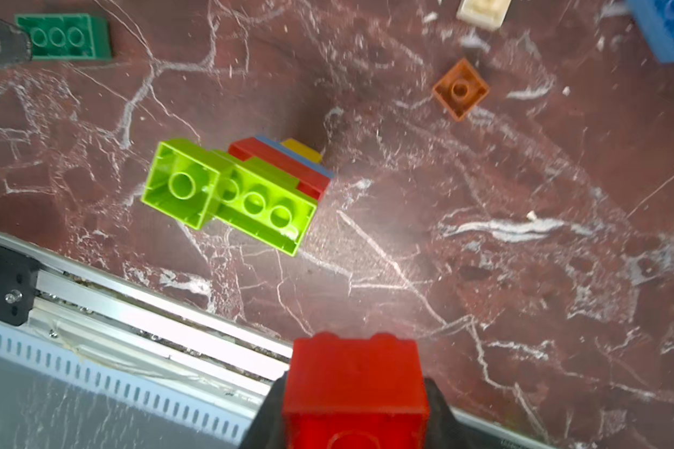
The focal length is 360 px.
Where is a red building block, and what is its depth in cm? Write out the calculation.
Position in the image: (355, 408)
Opposite edges: (283, 417), (427, 419)
Size in the image = √((427 − 283)² + (419 − 417)²) = 144 px
Real size ≈ 3.1 cm
Distance from the camera = focal length × real size ÷ size in the image = 360 × 3.1 ÷ 144 = 7.8 cm
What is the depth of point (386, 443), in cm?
8.0
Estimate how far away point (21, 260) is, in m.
0.358
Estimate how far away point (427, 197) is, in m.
0.324
